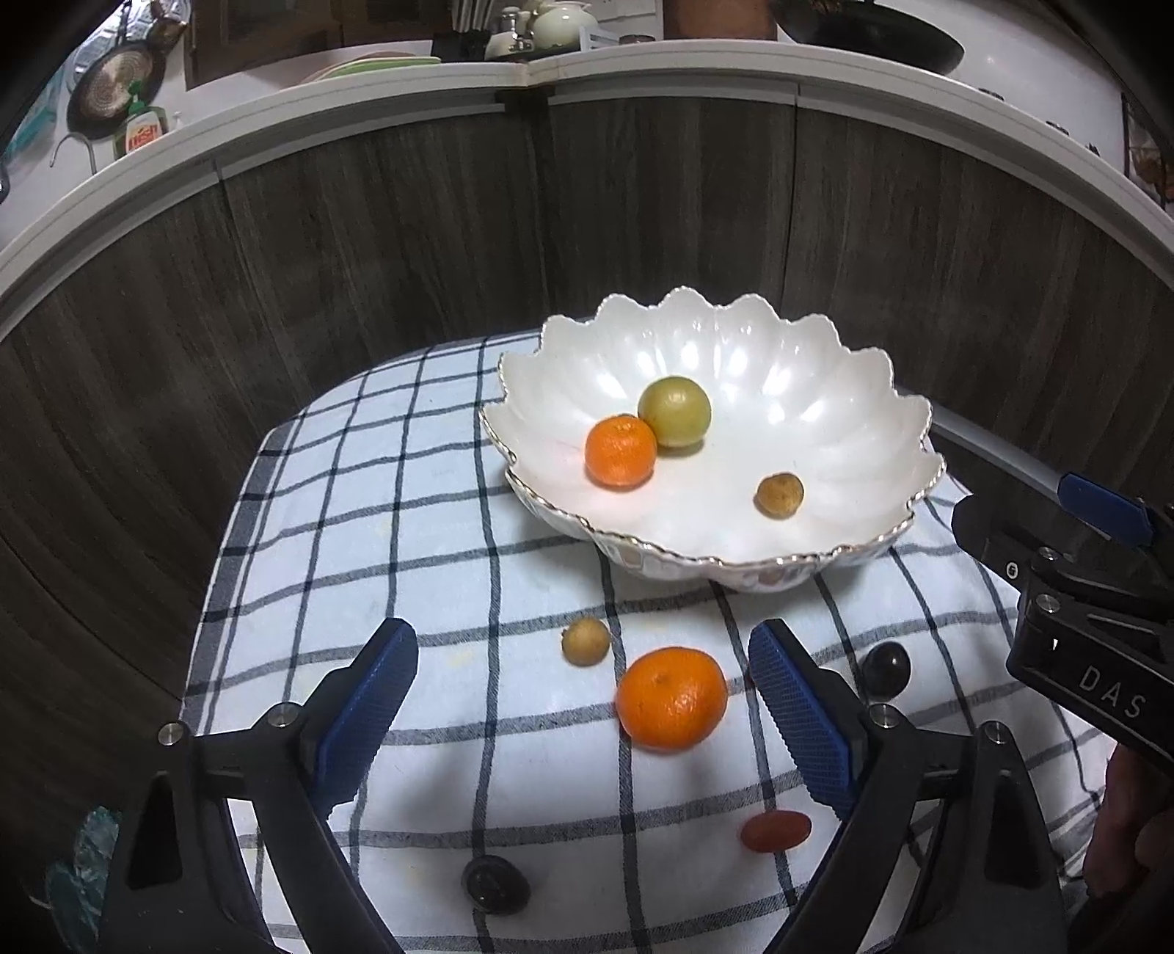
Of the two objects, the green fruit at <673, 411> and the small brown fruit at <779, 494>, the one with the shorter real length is the small brown fruit.
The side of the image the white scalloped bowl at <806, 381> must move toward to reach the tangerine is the left.
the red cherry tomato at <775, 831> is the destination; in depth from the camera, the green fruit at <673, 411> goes closer
